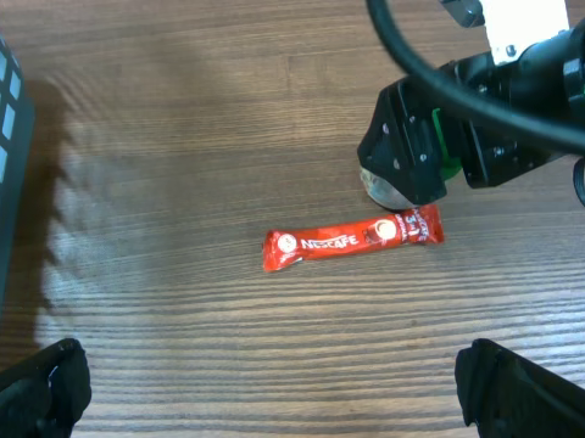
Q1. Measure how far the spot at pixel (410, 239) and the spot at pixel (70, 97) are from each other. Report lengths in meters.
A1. 0.335 m.

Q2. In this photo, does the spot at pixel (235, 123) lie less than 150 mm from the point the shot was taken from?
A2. No.

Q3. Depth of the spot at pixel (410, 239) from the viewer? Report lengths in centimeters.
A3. 32.9 cm.

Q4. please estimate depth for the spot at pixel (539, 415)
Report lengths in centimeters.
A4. 7.2 cm.

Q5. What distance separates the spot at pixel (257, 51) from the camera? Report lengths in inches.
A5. 15.5 in.

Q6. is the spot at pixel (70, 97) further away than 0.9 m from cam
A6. No.

